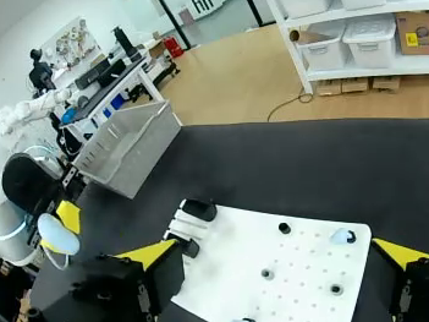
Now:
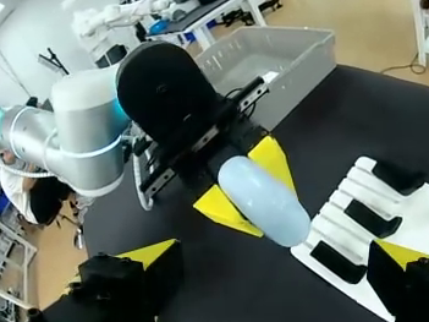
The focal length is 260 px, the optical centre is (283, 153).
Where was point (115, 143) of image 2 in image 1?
[24, 224]
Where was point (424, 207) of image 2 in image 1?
[225, 226]
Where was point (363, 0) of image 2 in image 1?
[253, 46]
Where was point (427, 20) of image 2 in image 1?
[302, 50]
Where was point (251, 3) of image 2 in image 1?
[143, 77]
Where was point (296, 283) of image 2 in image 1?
hidden
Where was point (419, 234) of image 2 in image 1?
[223, 249]
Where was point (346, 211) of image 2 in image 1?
hidden
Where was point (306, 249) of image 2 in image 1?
hidden
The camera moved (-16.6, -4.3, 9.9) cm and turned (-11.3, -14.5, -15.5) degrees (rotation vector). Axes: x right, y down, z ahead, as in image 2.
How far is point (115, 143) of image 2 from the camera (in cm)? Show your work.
Same point in image 1: (24, 224)
Lens distortion: too large to triangulate
Estimated depth ≈ 29.5 cm
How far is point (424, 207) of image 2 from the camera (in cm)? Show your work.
Same point in image 1: (225, 226)
Lens distortion: too large to triangulate
Estimated depth ≈ 26.0 cm
